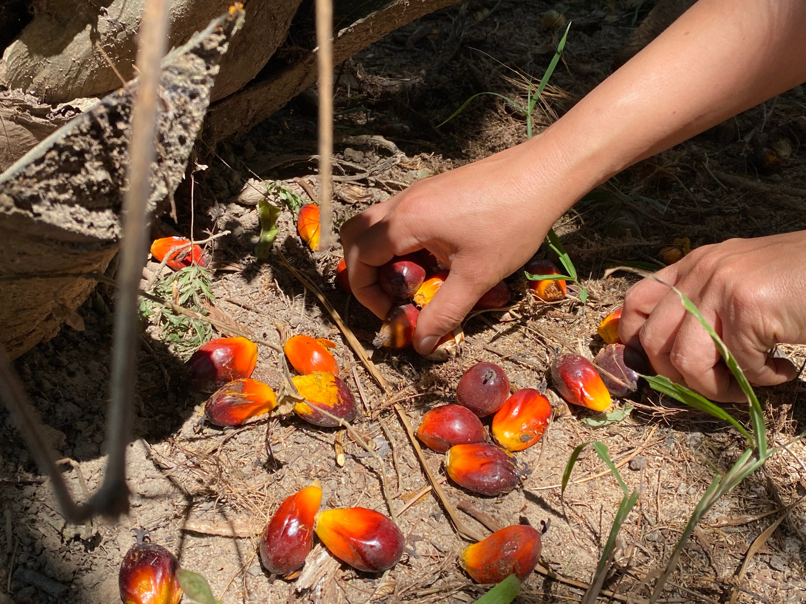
The red palm fruit @ (291, 531) width (cm)? Leave out the unit. -> 2.1
What's the span of the red palm fruit @ (291, 531) along its longest direction (cm)? Leave out the unit. -> 4.3
Checking: how far is the red palm fruit @ (291, 531) from the green grass blade @ (695, 401) (cm)? Leave out the unit. -> 17.6
